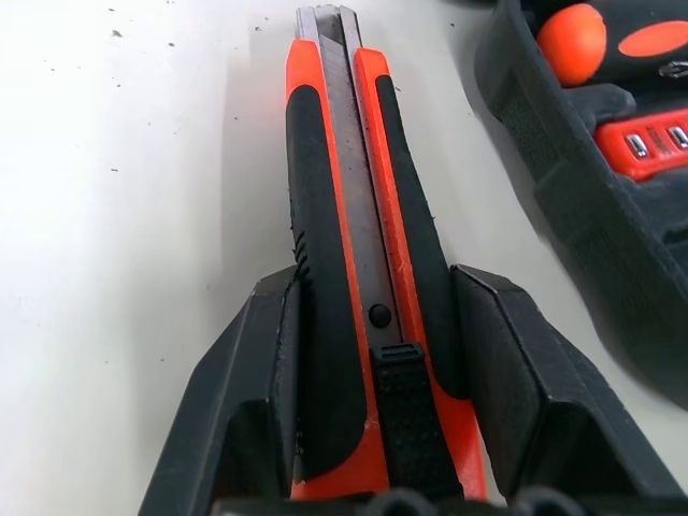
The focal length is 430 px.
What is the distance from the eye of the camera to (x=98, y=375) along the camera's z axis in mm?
90

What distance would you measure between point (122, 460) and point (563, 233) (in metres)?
0.116

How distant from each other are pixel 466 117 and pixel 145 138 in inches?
3.72

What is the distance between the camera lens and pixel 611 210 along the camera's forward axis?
0.317 feet

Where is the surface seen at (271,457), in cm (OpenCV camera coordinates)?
(-1.1, 2.9, 6.3)

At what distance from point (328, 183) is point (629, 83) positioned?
100 millimetres

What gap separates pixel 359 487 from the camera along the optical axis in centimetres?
7.2

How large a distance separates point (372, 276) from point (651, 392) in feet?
0.254

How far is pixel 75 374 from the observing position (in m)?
0.089

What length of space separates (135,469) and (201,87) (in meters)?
0.101

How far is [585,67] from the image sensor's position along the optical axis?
0.119 metres

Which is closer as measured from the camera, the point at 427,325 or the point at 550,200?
the point at 427,325

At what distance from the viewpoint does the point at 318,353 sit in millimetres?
79

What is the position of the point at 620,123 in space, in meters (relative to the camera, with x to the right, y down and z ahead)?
(0.074, -0.037, 0.112)

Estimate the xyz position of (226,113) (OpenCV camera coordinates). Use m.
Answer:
(-0.034, -0.043, 0.122)

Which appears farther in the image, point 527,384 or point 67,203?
point 67,203

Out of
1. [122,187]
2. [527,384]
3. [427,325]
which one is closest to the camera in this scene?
[527,384]

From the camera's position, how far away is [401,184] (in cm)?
9.7

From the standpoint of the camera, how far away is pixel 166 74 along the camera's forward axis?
12.4 cm

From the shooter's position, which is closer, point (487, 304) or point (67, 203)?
point (487, 304)

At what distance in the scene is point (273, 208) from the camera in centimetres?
11.3

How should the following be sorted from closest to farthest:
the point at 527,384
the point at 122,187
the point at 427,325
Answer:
1. the point at 527,384
2. the point at 427,325
3. the point at 122,187

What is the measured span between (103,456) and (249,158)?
78mm
